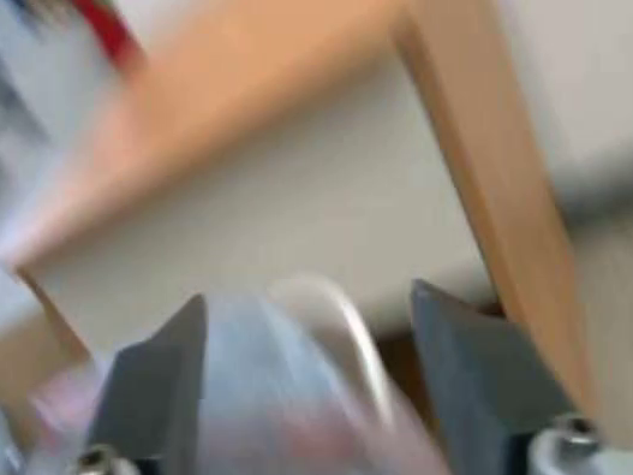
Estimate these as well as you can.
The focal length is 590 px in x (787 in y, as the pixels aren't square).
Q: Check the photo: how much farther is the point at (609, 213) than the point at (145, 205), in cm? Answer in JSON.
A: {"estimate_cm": 35.0}
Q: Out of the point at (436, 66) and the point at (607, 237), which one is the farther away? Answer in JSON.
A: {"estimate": "point at (607, 237)"}
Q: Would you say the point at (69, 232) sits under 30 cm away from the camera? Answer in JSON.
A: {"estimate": false}
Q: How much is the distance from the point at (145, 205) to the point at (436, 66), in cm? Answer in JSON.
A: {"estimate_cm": 22.0}
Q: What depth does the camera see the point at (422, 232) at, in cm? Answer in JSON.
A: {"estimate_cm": 41.0}
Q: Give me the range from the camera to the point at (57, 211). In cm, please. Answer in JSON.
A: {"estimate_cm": 50.0}
